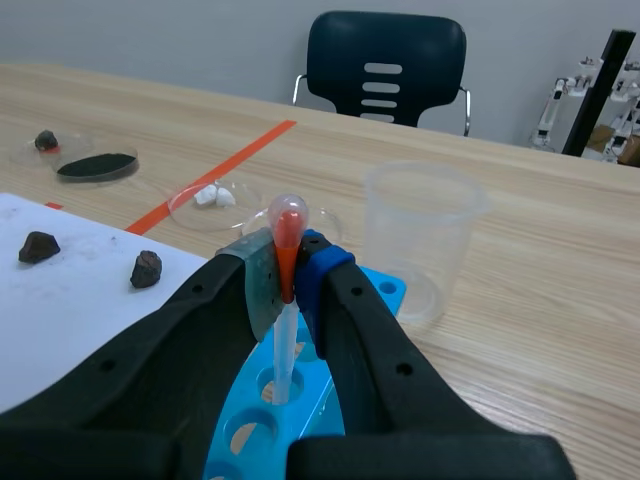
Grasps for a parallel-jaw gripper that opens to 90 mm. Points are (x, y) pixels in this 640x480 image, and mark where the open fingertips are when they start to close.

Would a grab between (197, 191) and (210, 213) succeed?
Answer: Yes

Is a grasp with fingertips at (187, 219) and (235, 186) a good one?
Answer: Yes

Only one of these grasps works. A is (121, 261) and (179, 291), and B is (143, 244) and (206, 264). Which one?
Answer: A

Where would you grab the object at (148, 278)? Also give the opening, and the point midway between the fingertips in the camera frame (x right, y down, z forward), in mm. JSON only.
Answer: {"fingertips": [[128, 270], [172, 281]], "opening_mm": 39, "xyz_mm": [-136, 29, 300]}

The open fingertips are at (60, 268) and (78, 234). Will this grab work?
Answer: No

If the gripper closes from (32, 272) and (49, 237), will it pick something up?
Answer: Yes

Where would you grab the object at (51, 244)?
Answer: [[14, 282], [63, 229]]

